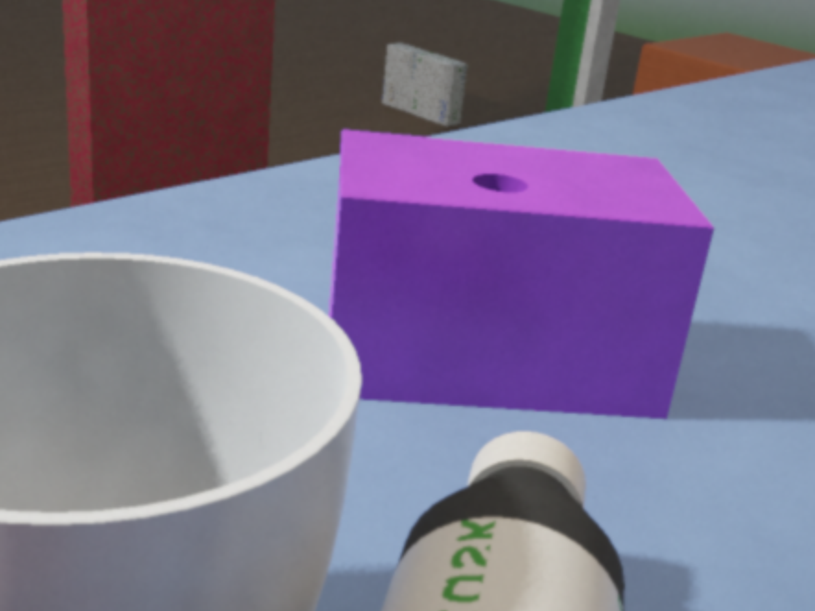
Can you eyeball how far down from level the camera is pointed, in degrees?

25

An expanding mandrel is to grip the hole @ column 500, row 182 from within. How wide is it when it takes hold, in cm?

1.9

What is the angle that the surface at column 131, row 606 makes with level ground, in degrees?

87

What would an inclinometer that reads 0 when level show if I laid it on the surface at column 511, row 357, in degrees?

90

